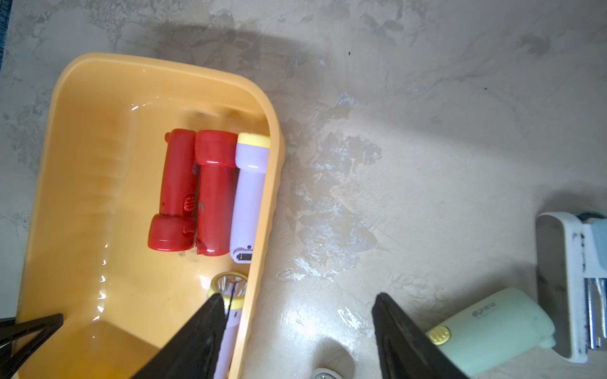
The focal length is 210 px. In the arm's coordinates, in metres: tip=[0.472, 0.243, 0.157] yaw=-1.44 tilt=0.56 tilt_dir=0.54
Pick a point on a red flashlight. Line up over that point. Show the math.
Red flashlight: at (174, 223)
Spot straight below the gripper: (332, 245)
Offset right in the picture ≈ -0.163 m
Offset up in the picture ≈ 0.020 m
Picture right, in the arm's axes = (cos(yaw), sin(yaw)) = (cos(-1.44), sin(-1.44)) = (0.130, -0.991)
Picture up, in the arm's axes = (-sin(yaw), cos(yaw)) = (0.991, 0.130)
Move = offset right × picture right + offset up × picture up = -0.163 × (0.130, -0.991) + 0.020 × (0.991, 0.130) = (-0.001, 0.164) m
Goal = tip + move = (0.472, 0.243) + (-0.001, 0.164) = (0.471, 0.407) m
Length of the move = √((-0.001)² + 0.164²) = 0.164 m
Lined up already (within 0.02 m)? 0.164 ≥ 0.02, so no
